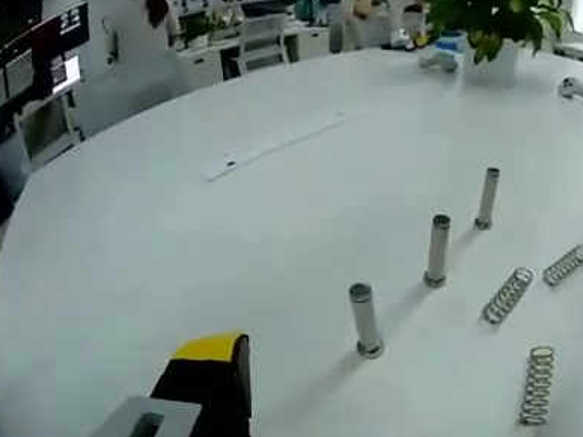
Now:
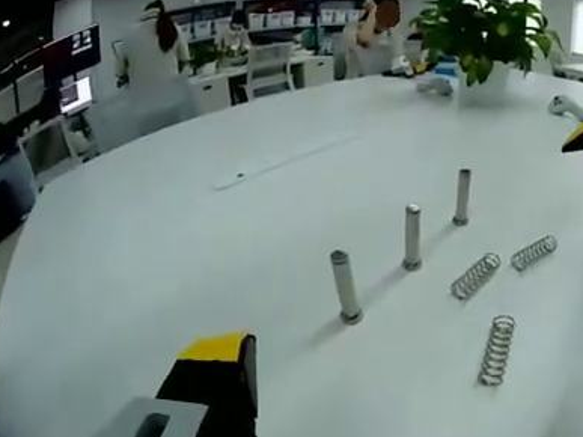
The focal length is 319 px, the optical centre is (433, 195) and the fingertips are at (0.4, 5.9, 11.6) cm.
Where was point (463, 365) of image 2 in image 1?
[501, 402]
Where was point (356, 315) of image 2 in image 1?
[376, 348]
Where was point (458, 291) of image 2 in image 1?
[490, 315]
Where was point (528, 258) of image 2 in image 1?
[560, 271]
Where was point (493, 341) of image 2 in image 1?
[532, 375]
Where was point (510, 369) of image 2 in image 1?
[551, 404]
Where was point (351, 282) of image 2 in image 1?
[372, 315]
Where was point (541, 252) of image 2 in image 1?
[573, 264]
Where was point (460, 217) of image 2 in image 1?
[483, 220]
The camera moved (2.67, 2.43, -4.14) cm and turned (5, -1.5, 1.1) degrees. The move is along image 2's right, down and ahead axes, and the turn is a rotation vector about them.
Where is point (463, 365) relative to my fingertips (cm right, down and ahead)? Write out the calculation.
Match in image 1: (501, 402)
Lens distortion: too large to triangulate
Depth by eye ≈ 18.4 cm
Right of the camera ≈ 1.9 cm
Down from the camera ≈ 10.9 cm
From the fingertips = (right, down, depth) - fingertips = (1.9, 10.9, 18.4) - (0.4, 5.9, 11.6) = (1.5, 5.0, 6.8) cm
Between the fingers? no
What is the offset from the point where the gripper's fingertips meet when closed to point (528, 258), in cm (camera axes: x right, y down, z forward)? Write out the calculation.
Match in image 1: (560, 271)
Lens distortion: too large to triangulate
Depth by eye ≈ 26.9 cm
Right of the camera ≈ 8.4 cm
Down from the camera ≈ 5.5 cm
From the fingertips = (right, down, depth) - fingertips = (8.4, 5.5, 26.9) - (0.4, 5.9, 11.6) = (8.0, -0.4, 15.3) cm
Between the fingers? no
